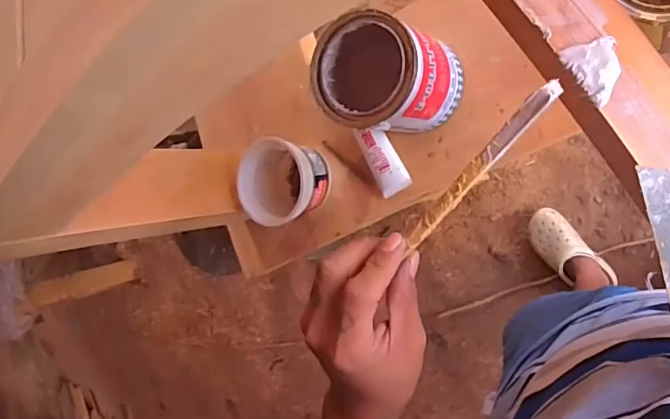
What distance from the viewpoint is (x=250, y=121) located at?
2.248 ft

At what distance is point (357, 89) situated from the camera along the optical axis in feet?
1.64

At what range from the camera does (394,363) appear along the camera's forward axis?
31.0cm

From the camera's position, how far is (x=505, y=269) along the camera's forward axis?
4.153 feet

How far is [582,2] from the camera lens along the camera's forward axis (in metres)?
0.26

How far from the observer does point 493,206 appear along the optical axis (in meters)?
1.27

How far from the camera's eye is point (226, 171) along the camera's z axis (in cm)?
62.4
